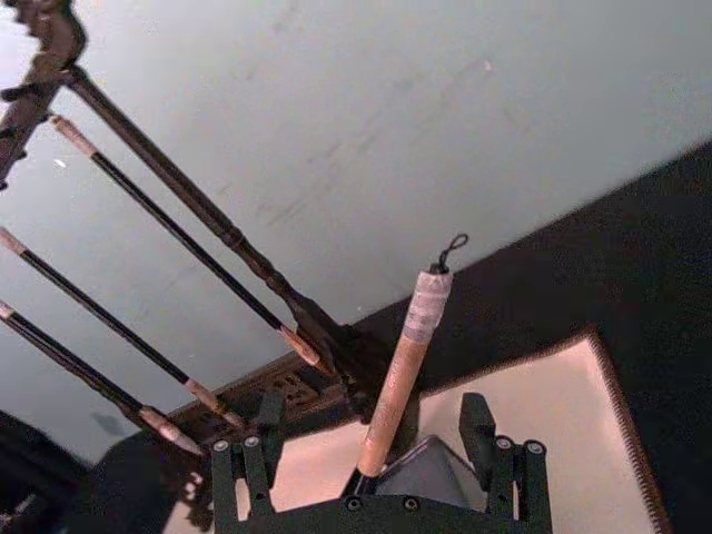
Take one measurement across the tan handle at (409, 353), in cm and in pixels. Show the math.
Actual size ≈ 1.4 cm
Edge pixels: (395, 349), (423, 358)
Size in the image = √((423 - 395)² + (358 - 349)²) = 29 px
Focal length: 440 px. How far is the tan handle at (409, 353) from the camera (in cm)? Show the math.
Distance = focal length · actual size / size in the image = 440 · 1.4 / 29 = 21.2 cm
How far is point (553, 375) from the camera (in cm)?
29.1
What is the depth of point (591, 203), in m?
0.40
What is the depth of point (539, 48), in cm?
33.8
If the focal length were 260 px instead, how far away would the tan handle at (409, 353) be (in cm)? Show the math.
Distance = focal length · actual size / size in the image = 260 · 1.4 / 29 = 12.6 cm
